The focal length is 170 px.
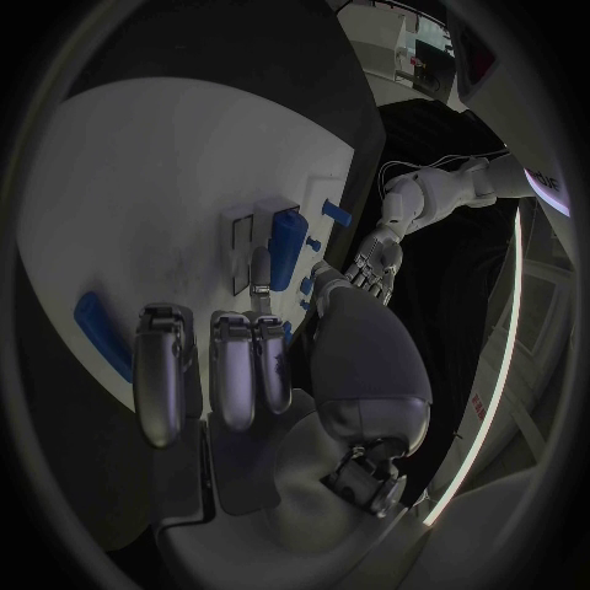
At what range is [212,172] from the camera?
7.9 centimetres

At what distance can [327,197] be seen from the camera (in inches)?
8.72

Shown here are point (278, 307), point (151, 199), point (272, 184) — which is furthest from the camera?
point (278, 307)

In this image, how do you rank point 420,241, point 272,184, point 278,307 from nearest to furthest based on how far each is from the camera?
point 272,184, point 278,307, point 420,241

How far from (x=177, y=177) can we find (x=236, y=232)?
4.7cm

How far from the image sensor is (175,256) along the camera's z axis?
8.3 centimetres

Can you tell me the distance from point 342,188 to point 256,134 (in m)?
0.221

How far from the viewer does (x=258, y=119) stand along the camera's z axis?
0.277ft

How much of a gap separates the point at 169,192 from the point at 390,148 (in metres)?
1.292

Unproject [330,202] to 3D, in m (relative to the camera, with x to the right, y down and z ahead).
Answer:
(0.061, -0.115, 0.238)

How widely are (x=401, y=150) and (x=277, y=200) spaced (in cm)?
124.4

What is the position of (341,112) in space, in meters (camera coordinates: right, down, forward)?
(0.063, -0.184, 0.155)

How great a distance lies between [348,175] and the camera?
0.909ft

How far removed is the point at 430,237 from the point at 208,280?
1.018 metres

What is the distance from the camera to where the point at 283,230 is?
0.123 metres

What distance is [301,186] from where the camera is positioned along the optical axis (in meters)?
0.165

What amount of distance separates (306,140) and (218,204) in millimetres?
104

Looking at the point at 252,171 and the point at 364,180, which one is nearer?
the point at 252,171

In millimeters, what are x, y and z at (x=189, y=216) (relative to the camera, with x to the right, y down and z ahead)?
(-58, -36, 81)

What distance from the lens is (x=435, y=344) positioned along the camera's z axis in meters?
0.699

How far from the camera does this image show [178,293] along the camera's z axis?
95 mm

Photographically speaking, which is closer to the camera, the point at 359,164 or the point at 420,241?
the point at 359,164

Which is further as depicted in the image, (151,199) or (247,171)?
(247,171)
